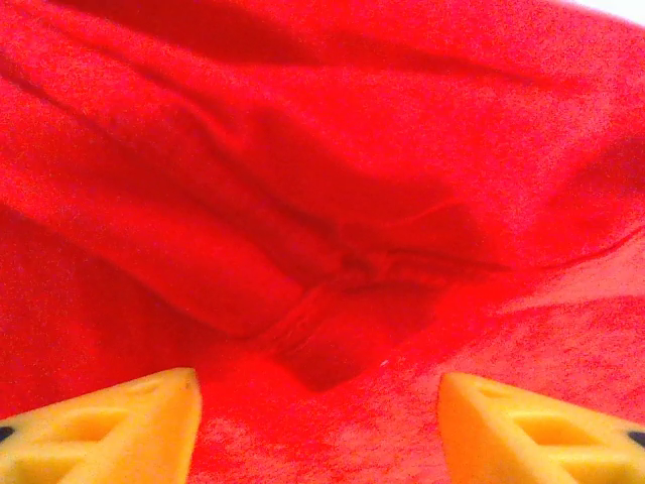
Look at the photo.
**Question:** What distance is point column 178, row 392 from the camera at?
**Answer:** Around 8.2 cm.

**Question:** Point column 543, row 414 closer than 11 cm to the lens? Write 1 for yes and 0 for no.
**Answer:** 1

**Question:** I need the actual distance from point column 129, row 449 to point column 479, row 400, not the on-screen one.
**Answer:** Around 6.3 cm.

**Question:** what is distance of point column 481, row 391 to the camera
**Answer:** Around 7.9 cm.

**Question:** Range to point column 70, row 430?
**Answer:** Around 7.0 cm.

**Question:** Tell me the distance between the camera and point column 479, row 400.
**Answer:** Around 7.6 cm.

**Question:** What is the depth value of point column 129, row 449?
**Answer:** Around 6.2 cm.

